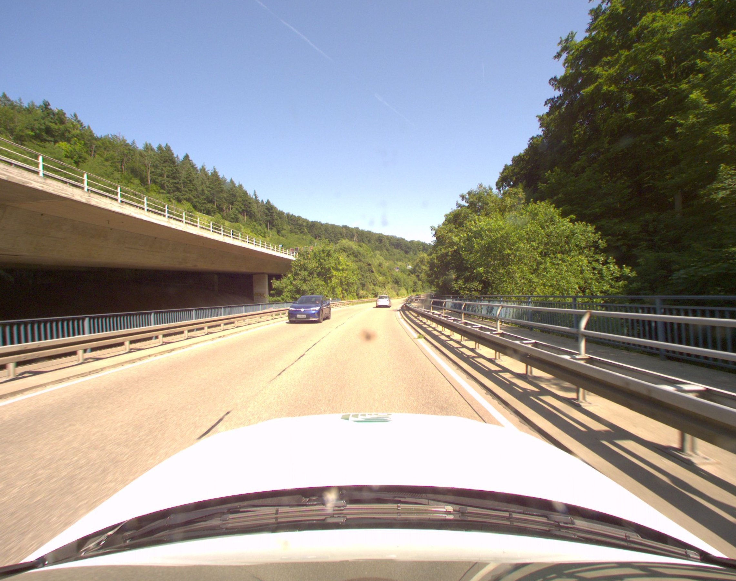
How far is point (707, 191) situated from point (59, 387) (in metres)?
26.7

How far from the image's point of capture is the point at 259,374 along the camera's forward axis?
5.97 meters

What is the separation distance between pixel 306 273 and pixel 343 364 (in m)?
29.9

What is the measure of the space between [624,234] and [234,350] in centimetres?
4308

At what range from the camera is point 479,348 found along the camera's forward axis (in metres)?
7.95

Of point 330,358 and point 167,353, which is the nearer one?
point 330,358

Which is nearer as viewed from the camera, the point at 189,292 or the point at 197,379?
the point at 197,379

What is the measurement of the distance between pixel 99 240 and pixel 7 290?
33716 mm

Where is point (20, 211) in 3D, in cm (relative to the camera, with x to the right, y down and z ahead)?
(-1931, -430, 1706)

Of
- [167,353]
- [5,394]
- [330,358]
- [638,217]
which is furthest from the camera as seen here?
[638,217]

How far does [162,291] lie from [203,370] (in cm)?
4775

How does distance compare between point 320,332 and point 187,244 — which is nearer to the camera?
point 320,332

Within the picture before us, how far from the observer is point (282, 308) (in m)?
21.1

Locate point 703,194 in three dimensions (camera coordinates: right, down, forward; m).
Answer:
(17.84, -5.06, 17.14)

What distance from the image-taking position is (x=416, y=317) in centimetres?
1894

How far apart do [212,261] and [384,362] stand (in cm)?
3942

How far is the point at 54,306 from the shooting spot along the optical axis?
124 ft

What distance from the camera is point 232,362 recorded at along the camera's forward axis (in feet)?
23.4

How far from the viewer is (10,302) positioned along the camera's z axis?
37.9 metres

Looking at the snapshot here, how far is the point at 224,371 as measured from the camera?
6.27 meters

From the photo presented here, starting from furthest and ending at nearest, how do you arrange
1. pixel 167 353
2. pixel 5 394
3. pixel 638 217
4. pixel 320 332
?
pixel 638 217 > pixel 320 332 > pixel 167 353 > pixel 5 394

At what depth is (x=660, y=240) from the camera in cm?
2796

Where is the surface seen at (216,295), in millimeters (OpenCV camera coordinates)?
(-25232, 887, 51370)
